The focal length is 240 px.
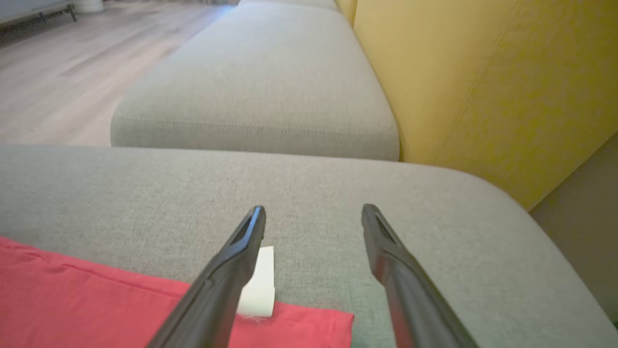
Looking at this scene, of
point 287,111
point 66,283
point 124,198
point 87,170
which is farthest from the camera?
point 287,111

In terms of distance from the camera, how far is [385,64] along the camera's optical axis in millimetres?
621

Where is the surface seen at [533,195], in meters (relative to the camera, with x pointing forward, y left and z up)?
(0.451, -0.439, -0.005)

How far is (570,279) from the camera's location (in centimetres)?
22.3

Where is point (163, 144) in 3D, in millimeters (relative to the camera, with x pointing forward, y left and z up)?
(407, 253, 84)

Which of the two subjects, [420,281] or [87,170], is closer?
[420,281]

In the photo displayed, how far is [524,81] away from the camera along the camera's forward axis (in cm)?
30.2

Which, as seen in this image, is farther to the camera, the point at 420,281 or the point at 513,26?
the point at 513,26

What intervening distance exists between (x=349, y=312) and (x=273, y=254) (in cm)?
7.2

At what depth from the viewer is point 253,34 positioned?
0.672 meters

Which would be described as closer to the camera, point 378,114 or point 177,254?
point 177,254

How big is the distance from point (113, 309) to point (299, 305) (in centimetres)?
11.9

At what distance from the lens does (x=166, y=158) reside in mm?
284

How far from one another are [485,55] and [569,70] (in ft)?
0.348

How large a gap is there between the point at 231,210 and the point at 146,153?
0.160m

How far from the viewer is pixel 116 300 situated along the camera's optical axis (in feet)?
0.492

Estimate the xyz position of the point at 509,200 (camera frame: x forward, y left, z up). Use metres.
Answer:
(0.301, -0.258, -0.010)

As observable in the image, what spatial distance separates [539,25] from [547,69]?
57 mm

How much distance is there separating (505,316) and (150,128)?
1.710 ft

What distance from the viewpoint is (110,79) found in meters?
1.220

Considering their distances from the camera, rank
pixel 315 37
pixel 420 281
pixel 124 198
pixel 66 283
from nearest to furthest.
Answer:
pixel 420 281, pixel 66 283, pixel 124 198, pixel 315 37

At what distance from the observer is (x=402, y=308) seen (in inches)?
2.66

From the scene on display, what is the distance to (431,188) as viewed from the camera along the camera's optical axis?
0.288 m
